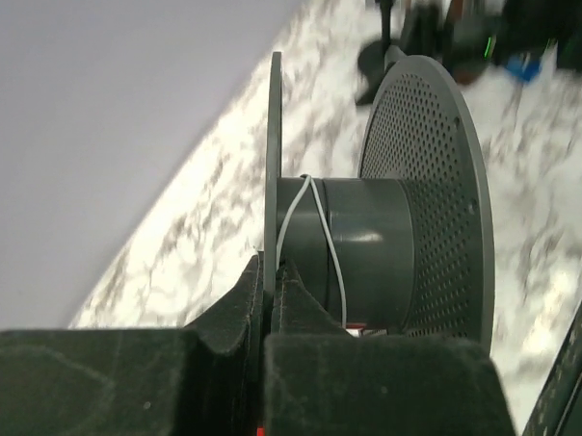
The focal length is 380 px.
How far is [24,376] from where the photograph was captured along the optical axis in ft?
0.10

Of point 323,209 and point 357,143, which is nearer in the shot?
point 323,209

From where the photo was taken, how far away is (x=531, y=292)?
53.6 cm

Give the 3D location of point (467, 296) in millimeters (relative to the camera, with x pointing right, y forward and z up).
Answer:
(55, 117, -25)

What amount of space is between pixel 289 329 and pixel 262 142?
700 mm

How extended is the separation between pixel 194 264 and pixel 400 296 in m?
0.58

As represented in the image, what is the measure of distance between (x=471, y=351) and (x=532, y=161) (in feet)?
2.26

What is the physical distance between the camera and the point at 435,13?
37.8 centimetres

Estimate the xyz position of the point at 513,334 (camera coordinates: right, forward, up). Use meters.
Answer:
(0.311, 0.523, -0.163)

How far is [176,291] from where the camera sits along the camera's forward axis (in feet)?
2.24

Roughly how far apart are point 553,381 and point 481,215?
1.740ft

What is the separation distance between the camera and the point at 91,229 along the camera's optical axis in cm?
67.3

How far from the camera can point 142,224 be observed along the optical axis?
758 mm

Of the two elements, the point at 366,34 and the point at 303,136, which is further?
the point at 366,34

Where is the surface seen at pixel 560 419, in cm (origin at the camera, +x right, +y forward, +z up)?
(34.6, 47.9, -25.9)

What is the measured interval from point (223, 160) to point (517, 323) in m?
0.58

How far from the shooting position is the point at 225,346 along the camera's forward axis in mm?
67

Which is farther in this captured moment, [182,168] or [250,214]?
[182,168]

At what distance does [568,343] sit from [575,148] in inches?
11.93

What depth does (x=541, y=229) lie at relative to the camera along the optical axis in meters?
0.56

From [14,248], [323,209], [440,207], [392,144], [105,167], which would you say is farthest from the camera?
[105,167]

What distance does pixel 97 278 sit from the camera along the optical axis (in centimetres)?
73.4

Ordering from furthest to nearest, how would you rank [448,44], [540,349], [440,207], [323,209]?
[540,349] > [448,44] > [323,209] > [440,207]
